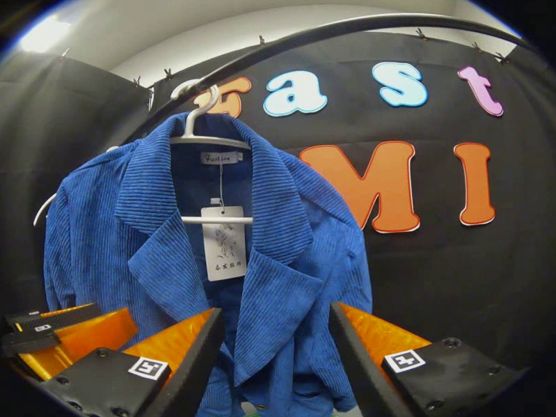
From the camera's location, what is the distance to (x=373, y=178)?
642 mm

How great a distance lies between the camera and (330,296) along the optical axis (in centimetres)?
23.3

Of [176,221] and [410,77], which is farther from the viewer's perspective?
[410,77]

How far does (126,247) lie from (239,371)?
0.233 m

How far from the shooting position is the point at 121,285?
8.15 inches

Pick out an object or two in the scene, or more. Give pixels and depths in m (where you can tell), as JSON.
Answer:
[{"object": "white hanger", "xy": [208, 140]}, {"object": "dark rail", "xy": [310, 34]}, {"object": "paper tag", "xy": [223, 241], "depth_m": 0.264}]

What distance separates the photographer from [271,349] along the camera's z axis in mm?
214

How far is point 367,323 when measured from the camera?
0.370 ft

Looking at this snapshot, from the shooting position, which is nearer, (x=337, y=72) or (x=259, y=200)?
(x=259, y=200)

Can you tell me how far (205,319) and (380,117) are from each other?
77.9cm

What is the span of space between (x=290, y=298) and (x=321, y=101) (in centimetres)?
74.5

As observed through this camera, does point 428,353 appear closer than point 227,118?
Yes

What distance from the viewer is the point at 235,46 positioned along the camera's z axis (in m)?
0.881

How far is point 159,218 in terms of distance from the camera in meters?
0.202

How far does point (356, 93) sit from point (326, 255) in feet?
2.346

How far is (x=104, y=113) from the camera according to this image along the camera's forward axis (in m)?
0.733

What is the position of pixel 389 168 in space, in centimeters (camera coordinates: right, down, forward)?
(34.9, -14.4, 62.5)

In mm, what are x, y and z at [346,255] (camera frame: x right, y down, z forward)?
(80, 61, 241)
